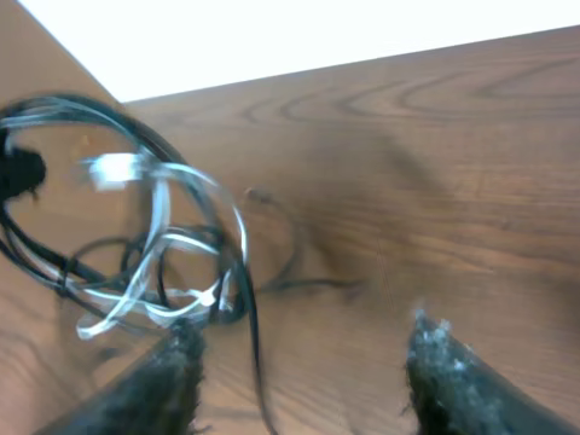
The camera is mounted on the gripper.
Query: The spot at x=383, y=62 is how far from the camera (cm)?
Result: Roughly 60.9 centimeters.
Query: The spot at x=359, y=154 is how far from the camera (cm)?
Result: Roughly 51.8 centimeters.
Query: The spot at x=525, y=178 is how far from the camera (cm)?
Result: Roughly 38.9 centimeters.
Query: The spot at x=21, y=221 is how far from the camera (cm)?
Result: Roughly 89.9 centimeters.
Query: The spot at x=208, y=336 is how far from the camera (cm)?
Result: Roughly 46.4 centimeters.
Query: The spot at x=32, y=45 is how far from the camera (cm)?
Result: Roughly 88.3 centimeters.
